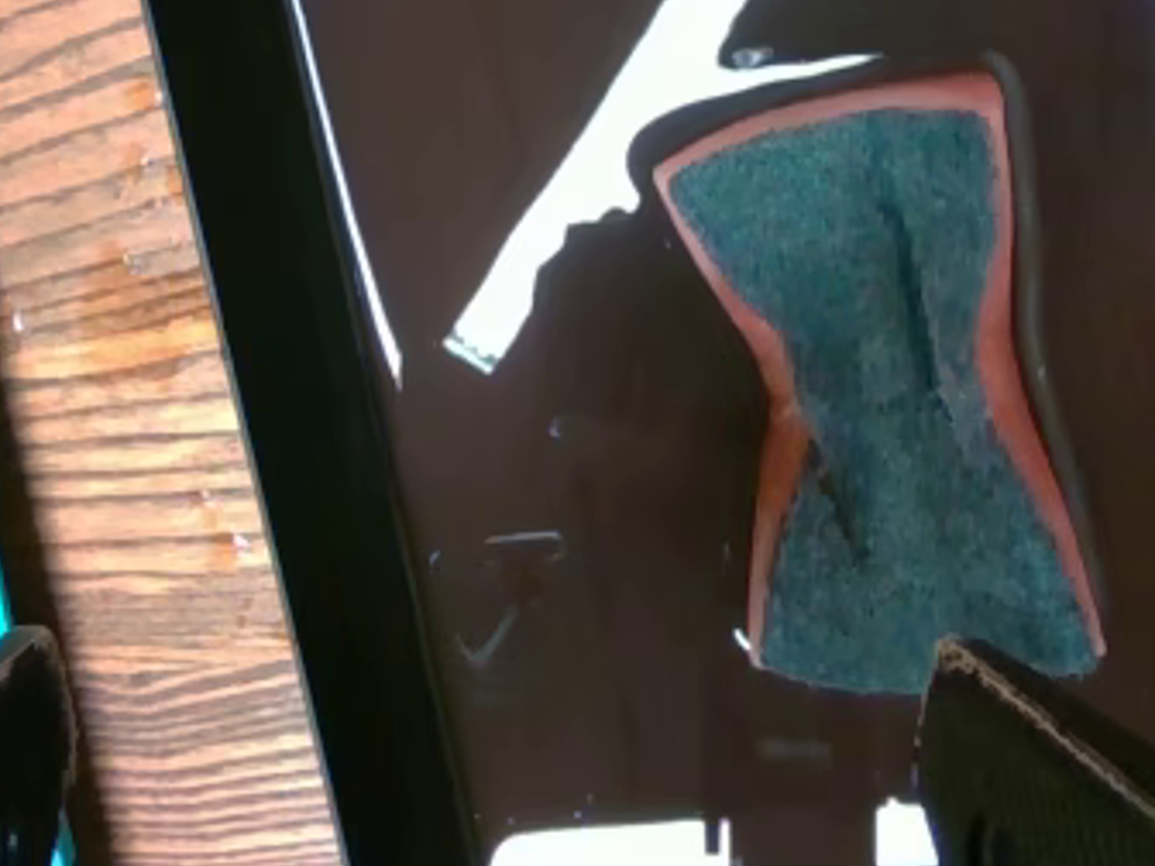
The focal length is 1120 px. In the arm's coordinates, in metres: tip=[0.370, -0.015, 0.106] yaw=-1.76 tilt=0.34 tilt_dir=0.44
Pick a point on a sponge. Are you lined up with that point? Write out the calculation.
Sponge: at (837, 201)
Spot straight below the gripper: (617, 387)
Offset right in the image: about 0.034 m
Offset up in the image: about 0.036 m
Image right, in the arm's axes = (cos(yaw), sin(yaw)) = (cos(-1.76), sin(-1.76)) = (-0.188, -0.982)
Image up, in the arm's axes = (-sin(yaw), cos(yaw)) = (0.982, -0.188)
Move = offset right * image right + offset up * image up = 0.034 * (-0.188, -0.982) + 0.036 * (0.982, -0.188) = (0.029, -0.040) m
New position = tip + move = (0.370, -0.015) + (0.029, -0.040) = (0.399, -0.055) m
Length of the move = sqrt(0.029^2 + (-0.040)^2) = 0.049 m
Lined up (within 0.02 m)? 0.049 >= 0.02, so no
